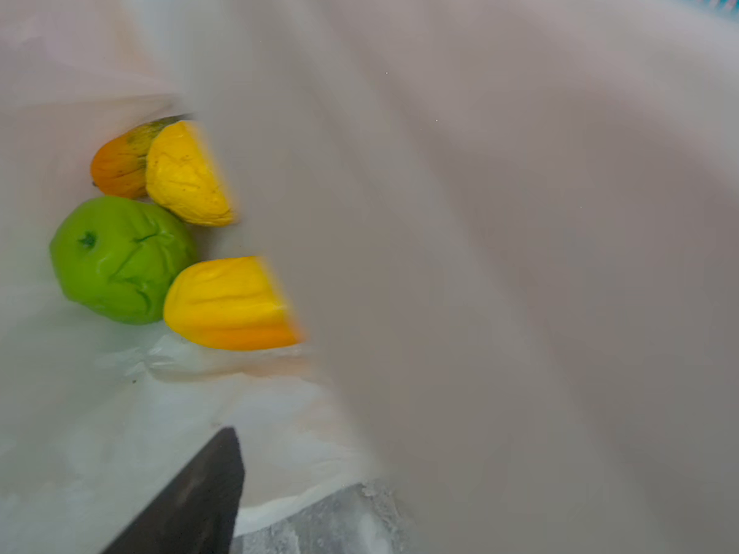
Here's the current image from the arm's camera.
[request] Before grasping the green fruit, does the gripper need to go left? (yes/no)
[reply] yes
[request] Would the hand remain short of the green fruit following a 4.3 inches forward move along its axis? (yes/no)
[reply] yes
